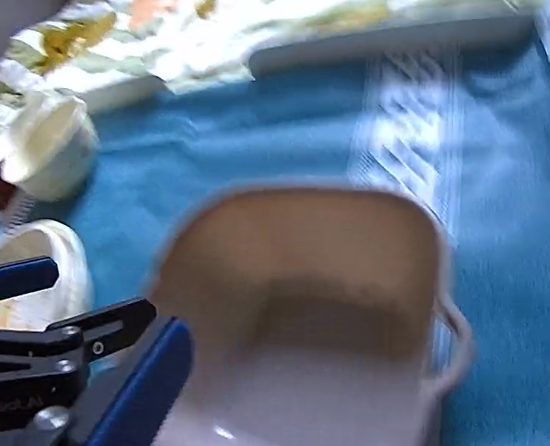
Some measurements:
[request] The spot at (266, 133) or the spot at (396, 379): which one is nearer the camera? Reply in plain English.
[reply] It's the spot at (396, 379).
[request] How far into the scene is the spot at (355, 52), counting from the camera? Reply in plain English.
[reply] 34.4cm from the camera.
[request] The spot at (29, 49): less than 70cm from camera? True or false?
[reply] False.
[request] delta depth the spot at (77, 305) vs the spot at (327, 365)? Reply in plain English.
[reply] by 6.5cm
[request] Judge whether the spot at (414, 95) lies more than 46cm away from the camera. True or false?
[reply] False.
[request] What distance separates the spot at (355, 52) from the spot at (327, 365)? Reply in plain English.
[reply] roughly 24.6cm
